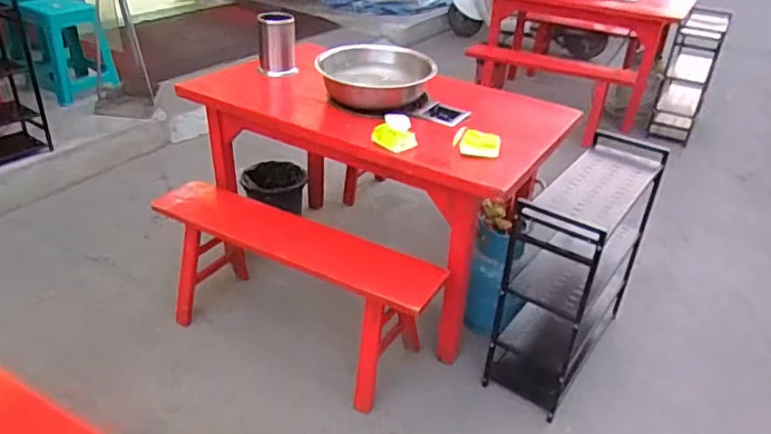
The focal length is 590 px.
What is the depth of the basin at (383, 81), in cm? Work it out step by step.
Edges: (315, 67), (437, 67)
Real size ~ 39.5 cm
Size in the image = 437 - 315 = 122 px
Distance = focal length * real size / size in the image = 590 * 39.5 / 122 = 191.0 cm
